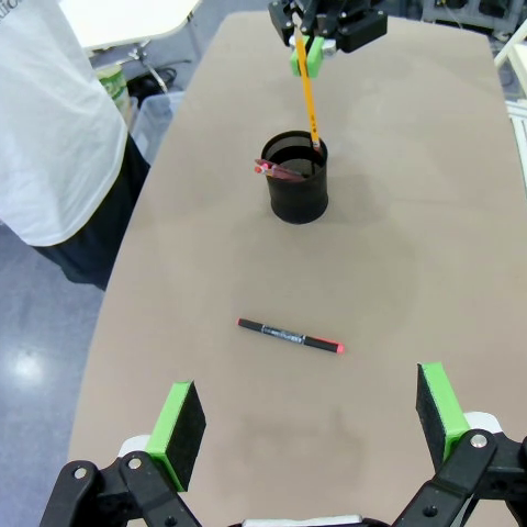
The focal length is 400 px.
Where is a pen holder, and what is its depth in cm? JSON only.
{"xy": [299, 202], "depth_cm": 50.6}
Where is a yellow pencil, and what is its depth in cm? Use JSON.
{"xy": [302, 43], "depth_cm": 35.9}
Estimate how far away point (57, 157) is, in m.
0.534
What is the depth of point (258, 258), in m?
0.534
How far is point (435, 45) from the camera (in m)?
0.702
